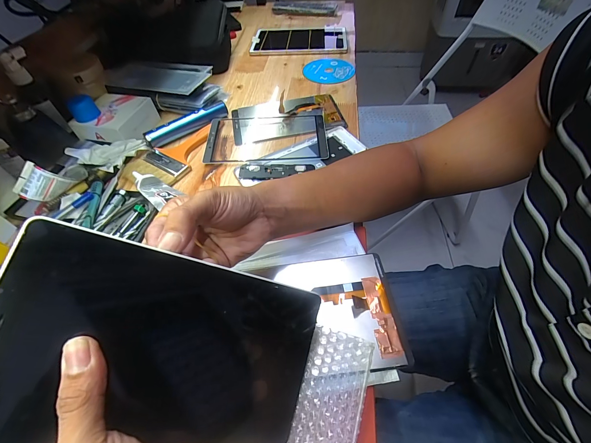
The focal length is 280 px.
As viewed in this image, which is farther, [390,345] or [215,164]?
[215,164]

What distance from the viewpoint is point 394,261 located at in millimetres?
1161

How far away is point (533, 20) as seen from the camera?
0.65 metres

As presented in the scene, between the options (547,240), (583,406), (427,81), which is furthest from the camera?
(427,81)

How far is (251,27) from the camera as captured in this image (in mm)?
772

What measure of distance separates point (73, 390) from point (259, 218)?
17.3 centimetres

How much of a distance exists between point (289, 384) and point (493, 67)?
177.0 centimetres

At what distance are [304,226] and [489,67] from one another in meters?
1.63

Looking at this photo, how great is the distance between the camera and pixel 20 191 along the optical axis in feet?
1.19

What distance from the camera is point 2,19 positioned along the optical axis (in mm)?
462

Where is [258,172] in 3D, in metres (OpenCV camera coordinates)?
(-0.058, -0.076, 0.431)

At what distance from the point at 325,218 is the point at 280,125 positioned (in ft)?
0.87

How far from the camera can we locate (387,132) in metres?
0.95

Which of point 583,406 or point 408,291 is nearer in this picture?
point 583,406

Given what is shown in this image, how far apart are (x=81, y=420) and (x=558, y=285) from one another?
0.34 meters

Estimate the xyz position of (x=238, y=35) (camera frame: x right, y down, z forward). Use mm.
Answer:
(-152, -493, 737)

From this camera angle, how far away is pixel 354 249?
1.076ft

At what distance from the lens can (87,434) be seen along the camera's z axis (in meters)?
0.14

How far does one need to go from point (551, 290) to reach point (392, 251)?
0.95 metres

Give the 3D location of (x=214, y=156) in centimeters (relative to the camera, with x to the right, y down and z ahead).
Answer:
(-13.3, -10.7, 45.6)

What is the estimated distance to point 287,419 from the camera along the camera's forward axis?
0.716 ft

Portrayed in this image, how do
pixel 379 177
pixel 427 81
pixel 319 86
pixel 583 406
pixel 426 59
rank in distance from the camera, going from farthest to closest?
pixel 426 59 → pixel 427 81 → pixel 319 86 → pixel 379 177 → pixel 583 406

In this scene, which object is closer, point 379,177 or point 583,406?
point 583,406
